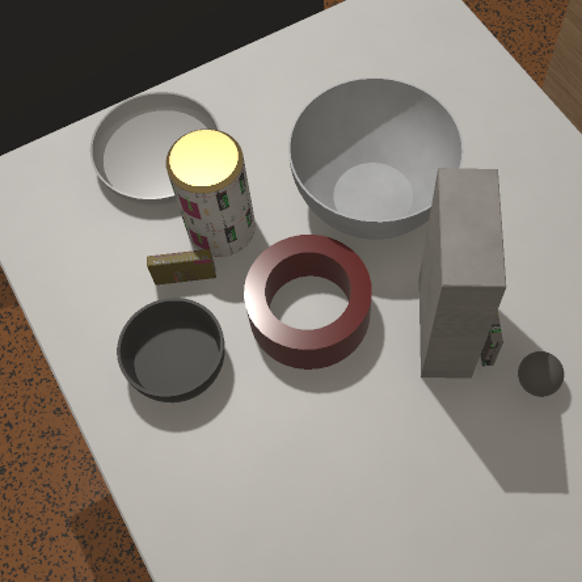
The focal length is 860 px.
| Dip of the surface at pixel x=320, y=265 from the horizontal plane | 90° |
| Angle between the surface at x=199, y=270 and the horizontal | 90° |
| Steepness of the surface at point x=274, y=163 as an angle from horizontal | 0° |
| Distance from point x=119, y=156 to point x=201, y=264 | 16.9cm |
